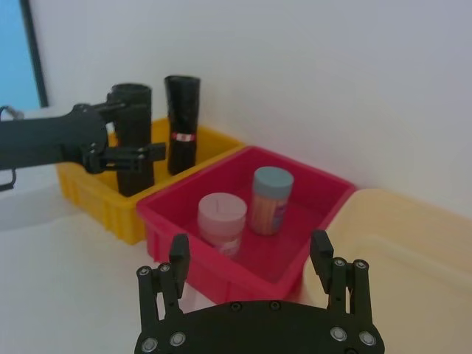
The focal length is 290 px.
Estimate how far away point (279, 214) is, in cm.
37.2
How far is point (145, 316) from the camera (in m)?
0.12
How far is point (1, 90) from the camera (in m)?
0.76
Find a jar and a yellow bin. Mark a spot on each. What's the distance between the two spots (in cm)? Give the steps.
Jar: at (273, 182), depth: about 35.5 cm
Yellow bin: at (94, 192), depth: about 32.5 cm
Difference across the image: about 20.6 cm
Depth difference = 35.5 - 32.5 = 3.0 cm
Straight-line distance = sqrt(difference across the image^2 + depth difference^2) = sqrt(20.6^2 + 3.0^2) = 20.8 cm
